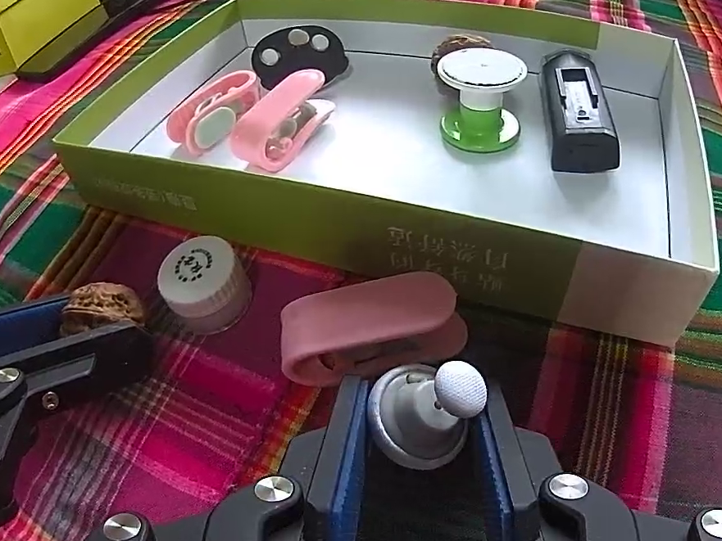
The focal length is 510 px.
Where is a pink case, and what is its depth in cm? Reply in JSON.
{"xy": [369, 328], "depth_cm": 12.1}
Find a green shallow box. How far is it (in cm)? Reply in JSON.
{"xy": [615, 250], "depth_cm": 11.5}
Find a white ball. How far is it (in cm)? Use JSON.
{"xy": [460, 387], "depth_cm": 10.0}
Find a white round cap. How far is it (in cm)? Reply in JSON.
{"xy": [201, 276], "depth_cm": 14.1}
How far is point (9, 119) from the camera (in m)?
0.269
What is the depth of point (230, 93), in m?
0.204
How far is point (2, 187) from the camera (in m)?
0.215
